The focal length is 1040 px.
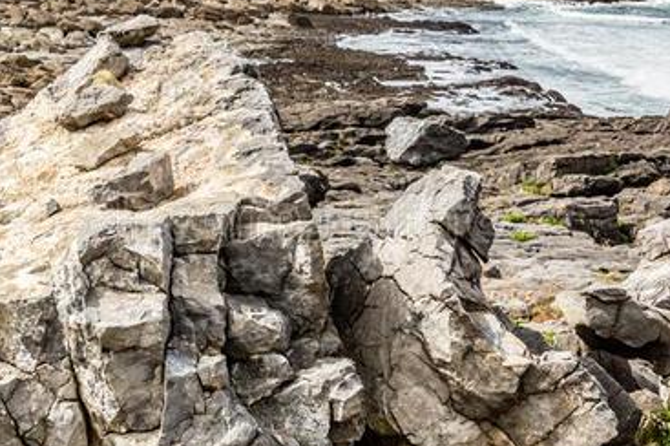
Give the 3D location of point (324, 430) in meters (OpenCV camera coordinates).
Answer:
(-0.09, 1.60, 8.08)

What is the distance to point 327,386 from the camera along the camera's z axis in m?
8.24

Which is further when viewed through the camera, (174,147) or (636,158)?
(636,158)

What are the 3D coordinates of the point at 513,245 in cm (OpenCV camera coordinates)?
(416, 53, 2445)

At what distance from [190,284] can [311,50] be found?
2133 inches

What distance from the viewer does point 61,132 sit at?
12303mm

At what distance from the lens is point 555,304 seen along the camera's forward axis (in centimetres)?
1638

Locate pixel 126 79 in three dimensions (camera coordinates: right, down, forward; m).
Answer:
(-2.74, -1.89, 13.54)

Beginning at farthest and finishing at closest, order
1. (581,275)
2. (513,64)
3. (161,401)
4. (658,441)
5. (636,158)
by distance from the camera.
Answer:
(513,64)
(636,158)
(581,275)
(658,441)
(161,401)

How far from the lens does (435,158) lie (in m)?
35.1

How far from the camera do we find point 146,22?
14.8 metres

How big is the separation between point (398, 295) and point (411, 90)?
136ft

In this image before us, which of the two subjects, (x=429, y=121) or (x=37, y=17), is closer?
(x=429, y=121)

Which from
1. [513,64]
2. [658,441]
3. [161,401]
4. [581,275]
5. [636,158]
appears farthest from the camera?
[513,64]

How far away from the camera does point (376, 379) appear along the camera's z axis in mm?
9000

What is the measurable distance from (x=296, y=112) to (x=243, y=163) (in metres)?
29.5

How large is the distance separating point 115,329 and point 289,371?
1.46m

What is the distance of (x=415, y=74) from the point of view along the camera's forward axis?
55.0 meters

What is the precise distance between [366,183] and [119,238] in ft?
81.0

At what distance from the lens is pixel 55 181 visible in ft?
36.2

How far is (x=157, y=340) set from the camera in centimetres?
766

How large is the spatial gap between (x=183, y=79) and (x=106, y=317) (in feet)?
18.1

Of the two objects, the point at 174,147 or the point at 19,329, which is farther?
the point at 174,147
